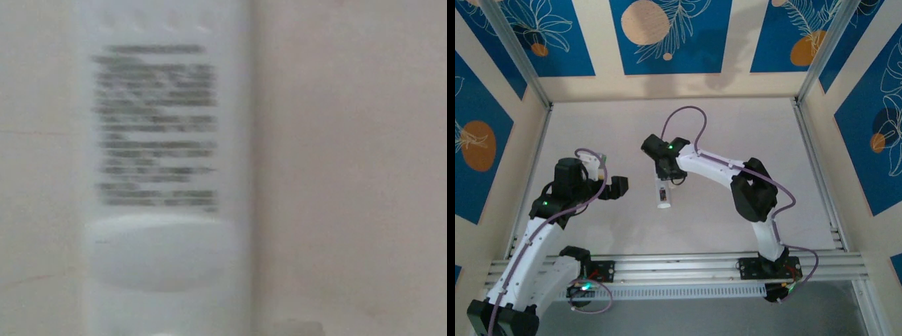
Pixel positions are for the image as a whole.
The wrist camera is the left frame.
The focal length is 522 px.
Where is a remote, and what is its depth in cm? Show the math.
Pixel: (166, 191)
Edge pixels: (82, 183), (252, 177)
Apparent size = sqrt((252 - 82)^2 + (183 - 177)^2) = 170 px
Actual size ≈ 4.7 cm
Distance = focal length * actual size / apparent size = 522 * 4.7 / 170 = 14.4 cm
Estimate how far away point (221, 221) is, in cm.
14.2
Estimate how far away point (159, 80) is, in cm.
13.8
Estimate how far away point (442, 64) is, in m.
0.15
